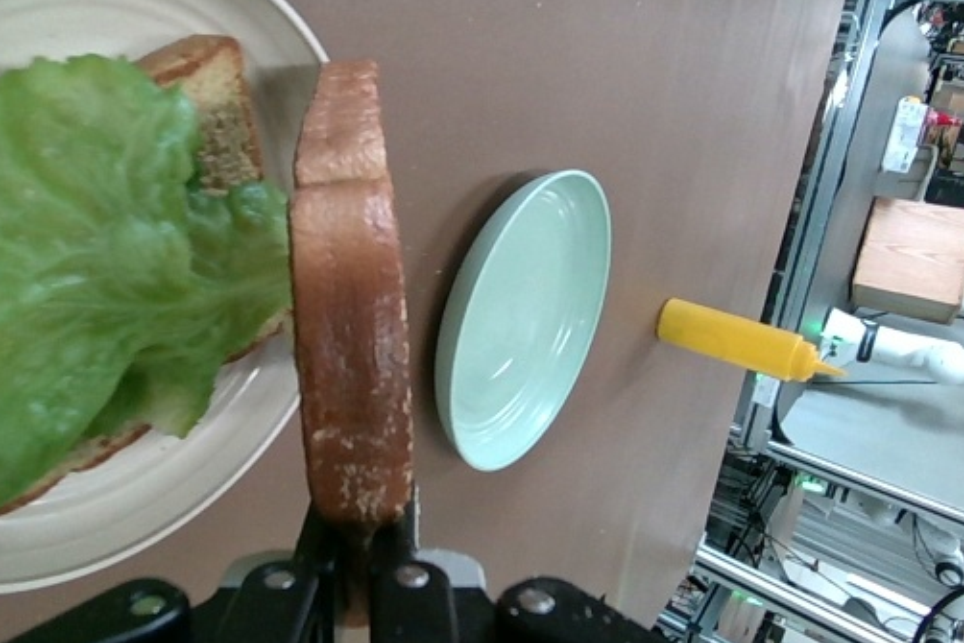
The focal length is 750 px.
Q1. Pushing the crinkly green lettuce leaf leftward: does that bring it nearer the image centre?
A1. no

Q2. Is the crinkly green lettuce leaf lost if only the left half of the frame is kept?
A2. no

